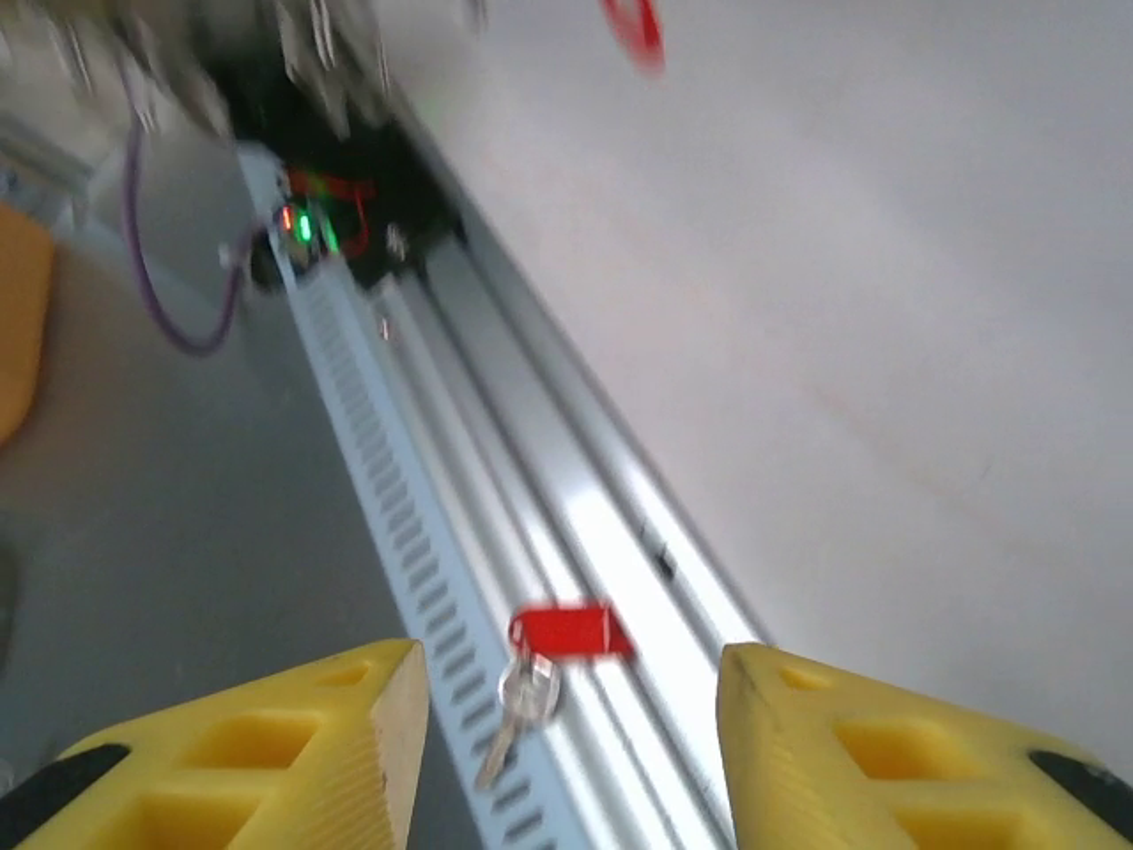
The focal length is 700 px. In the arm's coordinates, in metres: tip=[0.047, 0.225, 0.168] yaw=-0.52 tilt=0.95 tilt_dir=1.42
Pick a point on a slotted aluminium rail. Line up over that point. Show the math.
Slotted aluminium rail: at (514, 443)
Going straight down, the gripper lands at: (792, 694)
Offset right in the image ≈ -0.108 m
Offset up in the image ≈ 0.105 m
Image right, in the arm's axes = (cos(yaw), sin(yaw)) = (cos(-0.52), sin(-0.52)) = (0.868, -0.497)
Image up, in the arm's axes = (-sin(yaw), cos(yaw)) = (0.497, 0.868)
Move = offset right × image right + offset up × image up = -0.108 × (0.868, -0.497) + 0.105 × (0.497, 0.868) = (-0.042, 0.145) m
New position = tip + move = (0.047, 0.225) + (-0.042, 0.145) = (0.005, 0.370) m
Distance to move = √((-0.042)² + 0.145²) = 0.151 m
Lined up before the move (within 0.02 m)? 0.151 ≥ 0.02, so no
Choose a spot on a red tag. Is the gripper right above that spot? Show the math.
Red tag: at (567, 633)
Going straight down, the gripper lands at: (792, 694)
Offset right in the image ≈ -0.079 m
Offset up in the image ≈ 0.023 m
Image right, in the arm's axes = (cos(yaw), sin(yaw)) = (cos(-0.52), sin(-0.52)) = (0.868, -0.497)
Image up, in the arm's axes = (-sin(yaw), cos(yaw)) = (0.497, 0.868)
Move = offset right × image right + offset up × image up = -0.079 × (0.868, -0.497) + 0.023 × (0.497, 0.868) = (-0.057, 0.059) m
New position = tip + move = (0.047, 0.225) + (-0.057, 0.059) = (-0.010, 0.284) m
Distance to move = √((-0.057)² + 0.059²) = 0.082 m
Lined up (within 0.02 m)? 0.082 ≥ 0.02, so no
